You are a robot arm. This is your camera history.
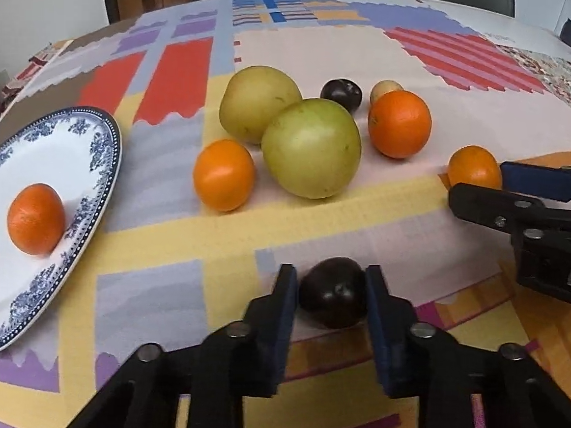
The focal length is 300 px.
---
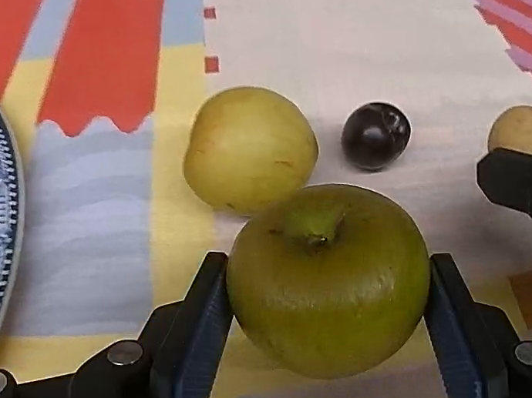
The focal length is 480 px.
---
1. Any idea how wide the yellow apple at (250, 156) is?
about 1.8 inches
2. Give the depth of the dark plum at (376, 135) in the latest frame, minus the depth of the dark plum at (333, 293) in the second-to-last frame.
3.3 inches
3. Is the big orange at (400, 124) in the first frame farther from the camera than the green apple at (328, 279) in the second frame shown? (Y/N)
Y
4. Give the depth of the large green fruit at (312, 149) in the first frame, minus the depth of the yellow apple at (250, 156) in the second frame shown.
-1.0 inches
